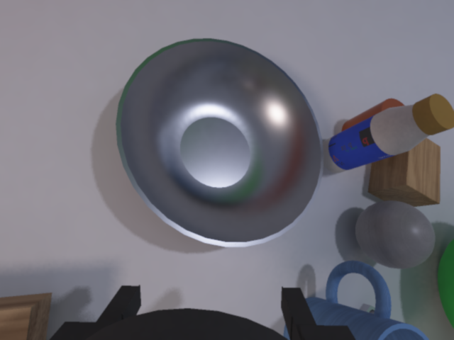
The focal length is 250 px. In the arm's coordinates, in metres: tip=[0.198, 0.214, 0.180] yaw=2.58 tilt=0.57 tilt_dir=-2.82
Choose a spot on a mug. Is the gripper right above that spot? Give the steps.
Mug: pixel (357, 318)
Going straight down, the gripper lands at: (178, 274)
Error right in the picture ≈ 0.119 m
Error up in the picture ≈ -0.027 m
Picture right, in the arm's axes = (cos(yaw), sin(yaw)) = (cos(2.58), sin(2.58)) = (-0.846, 0.533)
Picture up, in the arm's axes = (-sin(yaw), cos(yaw)) = (-0.533, -0.846)
Move = error right × picture right + error up × picture up = 0.119 × (-0.846, 0.533) + (-0.027) × (-0.533, -0.846) = (-0.086, 0.086) m
New position = tip + move = (0.198, 0.214) + (-0.086, 0.086) = (0.112, 0.300) m
Length of the move = √((-0.086)² + 0.086²) = 0.122 m
Lined up (within 0.02 m)? 0.122 ≥ 0.02, so no
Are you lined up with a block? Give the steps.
Block: pixel (408, 176)
Going straight down, the gripper lands at: (178, 274)
Error right in the picture ≈ 0.229 m
Error up in the picture ≈ 0.094 m
Picture right, in the arm's axes = (cos(yaw), sin(yaw)) = (cos(2.58), sin(2.58)) = (-0.846, 0.533)
Picture up, in the arm's axes = (-sin(yaw), cos(yaw)) = (-0.533, -0.846)
Move = error right × picture right + error up × picture up = 0.229 × (-0.846, 0.533) + 0.094 × (-0.533, -0.846) = (-0.244, 0.043) m
New position = tip + move = (0.198, 0.214) + (-0.244, 0.043) = (-0.046, 0.257) m
Length of the move = √((-0.244)² + 0.043²) = 0.248 m
Lined up (within 0.02 m)? 0.248 ≥ 0.02, so no
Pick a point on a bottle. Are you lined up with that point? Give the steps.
Bottle: pixel (387, 134)
Going straight down, the gripper lands at: (178, 274)
Error right in the picture ≈ 0.159 m
Error up in the picture ≈ 0.115 m
Picture right, in the arm's axes = (cos(yaw), sin(yaw)) = (cos(2.58), sin(2.58)) = (-0.846, 0.533)
Picture up, in the arm's axes = (-sin(yaw), cos(yaw)) = (-0.533, -0.846)
Move = error right × picture right + error up × picture up = 0.159 × (-0.846, 0.533) + 0.115 × (-0.533, -0.846) = (-0.196, -0.013) m
New position = tip + move = (0.198, 0.214) + (-0.196, -0.013) = (0.002, 0.201) m
Length of the move = √((-0.196)² + (-0.013)²) = 0.196 m
Lined up (within 0.02 m)? 0.196 ≥ 0.02, so no
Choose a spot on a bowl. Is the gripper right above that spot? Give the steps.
Bowl: pixel (219, 142)
Going straight down, the gripper lands at: (178, 274)
Error right in the picture ≈ 0.033 m
Error up in the picture ≈ 0.117 m
Picture right, in the arm's axes = (cos(yaw), sin(yaw)) = (cos(2.58), sin(2.58)) = (-0.846, 0.533)
Picture up, in the arm's axes = (-sin(yaw), cos(yaw)) = (-0.533, -0.846)
Move = error right × picture right + error up × picture up = 0.033 × (-0.846, 0.533) + 0.117 × (-0.533, -0.846) = (-0.090, -0.081) m
New position = tip + move = (0.198, 0.214) + (-0.090, -0.081) = (0.108, 0.133) m
Length of the move = √((-0.090)² + (-0.081)²) = 0.121 m
Lined up (within 0.02 m)? 0.121 ≥ 0.02, so no
